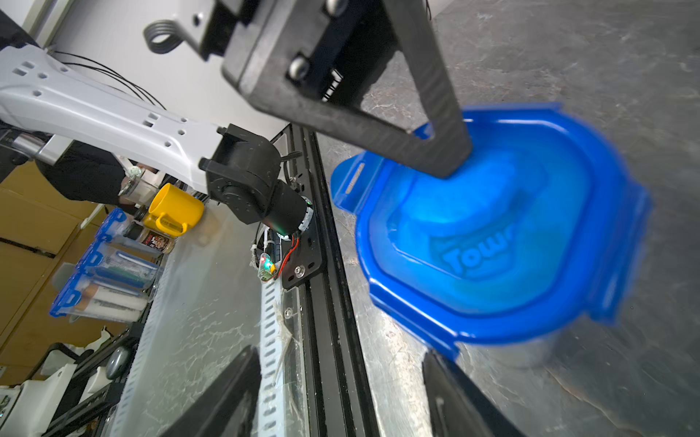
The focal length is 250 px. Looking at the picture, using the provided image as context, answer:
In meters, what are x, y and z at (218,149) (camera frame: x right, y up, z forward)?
(-0.138, 0.071, 0.271)

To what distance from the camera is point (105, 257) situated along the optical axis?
0.577 metres

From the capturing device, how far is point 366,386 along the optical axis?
22.0cm

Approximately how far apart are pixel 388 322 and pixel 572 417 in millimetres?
129

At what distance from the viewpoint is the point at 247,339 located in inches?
12.97

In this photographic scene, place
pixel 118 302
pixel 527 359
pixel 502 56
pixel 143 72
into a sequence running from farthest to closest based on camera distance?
1. pixel 118 302
2. pixel 143 72
3. pixel 502 56
4. pixel 527 359

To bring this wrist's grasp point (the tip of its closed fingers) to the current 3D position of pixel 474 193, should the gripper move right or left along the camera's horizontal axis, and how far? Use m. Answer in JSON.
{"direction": "right", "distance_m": 0.046}

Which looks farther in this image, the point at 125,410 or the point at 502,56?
the point at 125,410

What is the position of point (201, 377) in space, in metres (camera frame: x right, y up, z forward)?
(-0.202, -0.213, 0.349)

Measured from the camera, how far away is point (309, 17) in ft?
0.259

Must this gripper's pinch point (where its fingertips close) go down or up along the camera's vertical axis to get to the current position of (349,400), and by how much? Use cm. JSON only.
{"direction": "down", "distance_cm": 10.5}

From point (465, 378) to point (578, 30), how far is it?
36.6cm

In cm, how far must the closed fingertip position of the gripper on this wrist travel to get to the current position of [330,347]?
17.6

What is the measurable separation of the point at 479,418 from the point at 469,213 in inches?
2.15

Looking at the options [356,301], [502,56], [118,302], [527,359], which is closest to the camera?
[527,359]

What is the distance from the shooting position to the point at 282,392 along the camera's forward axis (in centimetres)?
25.9

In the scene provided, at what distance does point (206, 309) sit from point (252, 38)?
45.0cm

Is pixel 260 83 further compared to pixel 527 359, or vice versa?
pixel 527 359

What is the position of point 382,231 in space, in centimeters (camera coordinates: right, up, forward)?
(1.8, -0.6, 11.0)

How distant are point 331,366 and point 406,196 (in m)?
0.203

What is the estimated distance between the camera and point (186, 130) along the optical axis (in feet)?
0.871

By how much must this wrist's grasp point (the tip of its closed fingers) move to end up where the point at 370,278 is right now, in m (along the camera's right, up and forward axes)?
(0.011, 0.026, 0.009)

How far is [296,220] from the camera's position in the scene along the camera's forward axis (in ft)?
1.141

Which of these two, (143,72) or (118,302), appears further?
(118,302)

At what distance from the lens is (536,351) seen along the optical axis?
16.5cm

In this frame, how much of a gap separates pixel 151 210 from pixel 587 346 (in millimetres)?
776

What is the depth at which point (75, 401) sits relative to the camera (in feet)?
1.884
